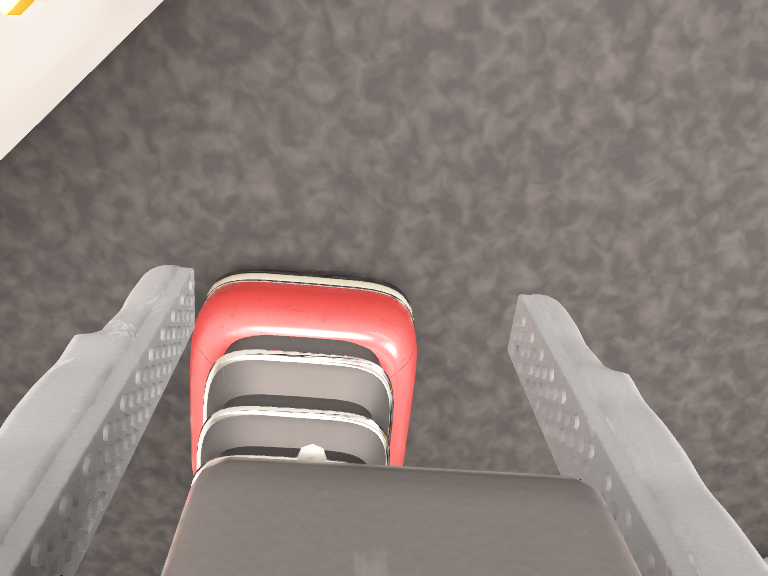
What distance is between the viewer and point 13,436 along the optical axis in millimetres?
97

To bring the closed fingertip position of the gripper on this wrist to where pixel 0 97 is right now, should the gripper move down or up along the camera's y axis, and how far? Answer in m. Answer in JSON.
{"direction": "up", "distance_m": 0.273}

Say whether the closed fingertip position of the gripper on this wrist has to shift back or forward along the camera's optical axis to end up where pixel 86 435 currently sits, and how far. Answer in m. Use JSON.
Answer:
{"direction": "back", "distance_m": 0.069}

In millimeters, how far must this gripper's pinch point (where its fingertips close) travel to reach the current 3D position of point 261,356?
1061

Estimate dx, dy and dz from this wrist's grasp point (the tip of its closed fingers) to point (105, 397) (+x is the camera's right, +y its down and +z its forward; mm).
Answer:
(-39, 12, -60)

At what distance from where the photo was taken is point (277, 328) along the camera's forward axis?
4.035ft

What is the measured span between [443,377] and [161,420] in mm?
678

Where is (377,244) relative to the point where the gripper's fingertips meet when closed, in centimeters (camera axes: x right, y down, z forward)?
(-0.7, -9.9, 124.8)

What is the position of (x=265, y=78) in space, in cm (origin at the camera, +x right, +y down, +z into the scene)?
(-23.0, -40.6, 127.6)

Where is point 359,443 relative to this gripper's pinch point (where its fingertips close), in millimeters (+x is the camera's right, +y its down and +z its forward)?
(-36, 270, 1000)

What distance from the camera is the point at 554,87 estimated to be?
1.304 m

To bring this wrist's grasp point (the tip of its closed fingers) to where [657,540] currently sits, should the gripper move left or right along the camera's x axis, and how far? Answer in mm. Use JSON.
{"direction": "right", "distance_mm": 45}

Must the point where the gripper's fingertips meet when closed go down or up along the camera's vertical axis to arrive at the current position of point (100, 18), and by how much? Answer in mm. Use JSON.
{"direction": "up", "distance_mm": 402}

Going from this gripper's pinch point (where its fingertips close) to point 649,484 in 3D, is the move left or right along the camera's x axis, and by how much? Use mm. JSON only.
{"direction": "right", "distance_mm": 48}

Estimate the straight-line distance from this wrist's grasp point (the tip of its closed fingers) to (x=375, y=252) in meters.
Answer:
1.258

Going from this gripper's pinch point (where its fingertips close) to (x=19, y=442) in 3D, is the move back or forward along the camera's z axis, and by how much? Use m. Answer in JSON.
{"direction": "back", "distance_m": 0.073}

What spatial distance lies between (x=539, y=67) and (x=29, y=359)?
127.3 cm

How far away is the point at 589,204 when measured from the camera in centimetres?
140.0

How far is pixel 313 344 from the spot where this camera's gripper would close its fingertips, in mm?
1069

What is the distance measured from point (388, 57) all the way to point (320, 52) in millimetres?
131
